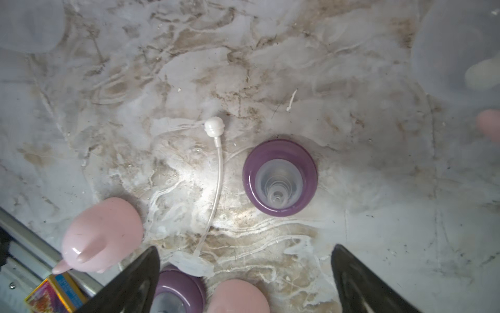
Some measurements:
From fingertips to the thin white-tipped tube located at (217, 138), what's the distance? Answer in mm. Tell me briefly.
I'd put it at 104 mm.
